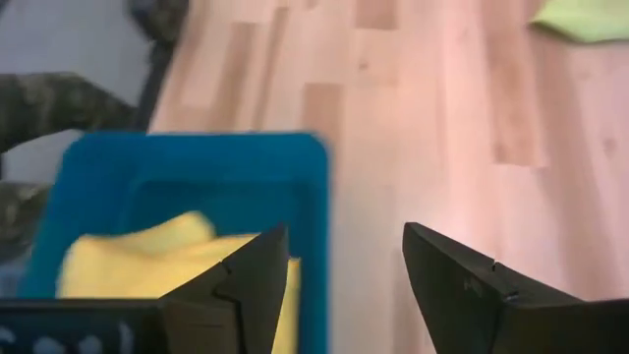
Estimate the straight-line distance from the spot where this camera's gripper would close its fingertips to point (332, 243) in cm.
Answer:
15.4

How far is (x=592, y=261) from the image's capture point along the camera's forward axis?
0.813ft

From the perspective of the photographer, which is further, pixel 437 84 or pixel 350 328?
pixel 437 84

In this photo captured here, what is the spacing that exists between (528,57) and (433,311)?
0.336 meters

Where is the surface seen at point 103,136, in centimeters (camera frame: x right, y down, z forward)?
(-17.3, -3.5, 25.9)

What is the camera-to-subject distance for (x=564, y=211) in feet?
0.860

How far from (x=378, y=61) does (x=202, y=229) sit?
0.232 m

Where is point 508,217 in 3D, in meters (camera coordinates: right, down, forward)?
(0.159, 0.032, 0.262)

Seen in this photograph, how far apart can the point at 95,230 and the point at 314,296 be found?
0.188m

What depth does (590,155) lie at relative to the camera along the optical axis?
0.916ft

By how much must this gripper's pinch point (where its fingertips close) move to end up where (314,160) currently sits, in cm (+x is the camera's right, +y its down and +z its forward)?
(-1.2, -3.2, 13.7)

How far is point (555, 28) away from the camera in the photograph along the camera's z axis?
331mm

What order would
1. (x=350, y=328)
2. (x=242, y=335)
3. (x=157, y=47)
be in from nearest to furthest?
(x=242, y=335), (x=350, y=328), (x=157, y=47)

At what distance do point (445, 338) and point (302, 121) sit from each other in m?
0.244

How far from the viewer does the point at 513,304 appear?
56mm

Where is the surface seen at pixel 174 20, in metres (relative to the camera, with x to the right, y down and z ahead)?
(-0.151, -0.170, 0.339)

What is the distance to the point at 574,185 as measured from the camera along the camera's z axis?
0.270 m

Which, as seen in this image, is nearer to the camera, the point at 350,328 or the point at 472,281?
the point at 472,281

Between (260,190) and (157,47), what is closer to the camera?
(260,190)

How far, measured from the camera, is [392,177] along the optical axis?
277 millimetres

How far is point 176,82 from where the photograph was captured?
12.60 inches

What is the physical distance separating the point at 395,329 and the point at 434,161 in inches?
5.61

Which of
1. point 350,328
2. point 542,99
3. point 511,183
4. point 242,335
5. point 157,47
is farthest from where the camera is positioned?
point 157,47

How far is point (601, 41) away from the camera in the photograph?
0.323 metres

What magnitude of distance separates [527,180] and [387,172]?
4.71 inches

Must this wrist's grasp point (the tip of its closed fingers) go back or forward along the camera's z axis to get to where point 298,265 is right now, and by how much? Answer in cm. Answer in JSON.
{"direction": "forward", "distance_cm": 14.2}

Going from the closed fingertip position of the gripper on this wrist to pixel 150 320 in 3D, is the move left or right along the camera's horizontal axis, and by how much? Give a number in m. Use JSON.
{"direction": "left", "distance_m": 0.029}
